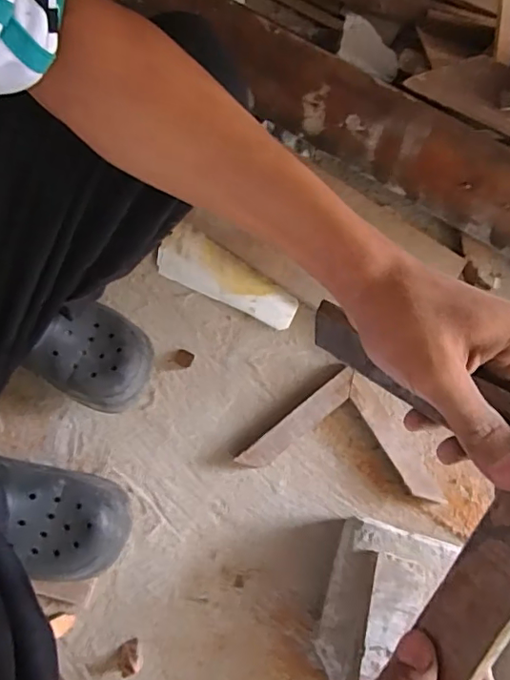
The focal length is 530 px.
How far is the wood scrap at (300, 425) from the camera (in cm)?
67.9
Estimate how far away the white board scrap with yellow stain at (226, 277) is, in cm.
72.8
